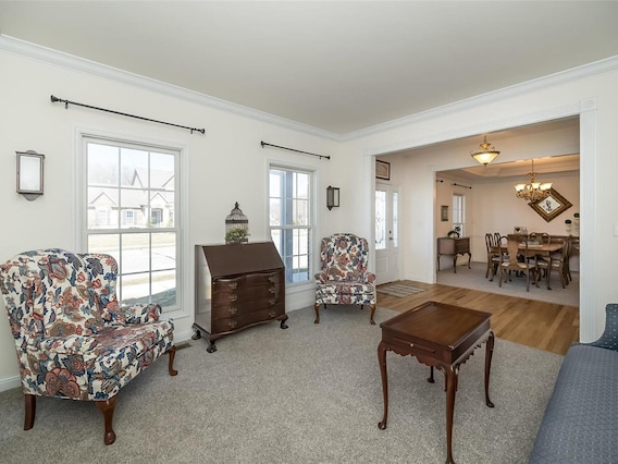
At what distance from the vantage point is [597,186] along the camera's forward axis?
2.71 meters

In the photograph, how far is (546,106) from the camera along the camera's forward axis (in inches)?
118

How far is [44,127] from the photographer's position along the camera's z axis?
8.57ft

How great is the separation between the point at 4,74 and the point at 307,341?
3.46 meters

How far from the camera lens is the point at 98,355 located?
1.88 m

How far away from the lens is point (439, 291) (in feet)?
18.2

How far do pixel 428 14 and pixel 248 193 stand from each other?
2623 millimetres

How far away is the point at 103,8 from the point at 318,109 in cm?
231

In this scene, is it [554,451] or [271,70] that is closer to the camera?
[554,451]

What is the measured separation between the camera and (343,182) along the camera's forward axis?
5.00 metres

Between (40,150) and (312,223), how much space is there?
3160mm

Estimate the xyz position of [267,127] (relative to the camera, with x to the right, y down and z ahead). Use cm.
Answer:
(-55, -138, 411)

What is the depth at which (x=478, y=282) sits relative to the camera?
20.6 feet

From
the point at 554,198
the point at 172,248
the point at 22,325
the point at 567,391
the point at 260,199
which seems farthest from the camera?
the point at 554,198

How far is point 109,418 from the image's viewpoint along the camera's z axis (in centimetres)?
186

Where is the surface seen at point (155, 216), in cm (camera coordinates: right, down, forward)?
(-163, -17, 331)

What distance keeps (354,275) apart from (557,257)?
16.4 feet

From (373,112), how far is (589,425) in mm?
3595

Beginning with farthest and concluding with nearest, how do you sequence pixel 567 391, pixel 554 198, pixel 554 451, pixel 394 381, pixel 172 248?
pixel 554 198 > pixel 172 248 > pixel 394 381 > pixel 567 391 > pixel 554 451

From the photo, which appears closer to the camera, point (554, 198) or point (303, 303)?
point (303, 303)

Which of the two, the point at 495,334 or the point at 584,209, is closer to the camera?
the point at 584,209

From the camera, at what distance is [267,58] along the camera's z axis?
267 cm

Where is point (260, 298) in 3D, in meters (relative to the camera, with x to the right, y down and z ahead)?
(-0.54, 0.75, 3.45)
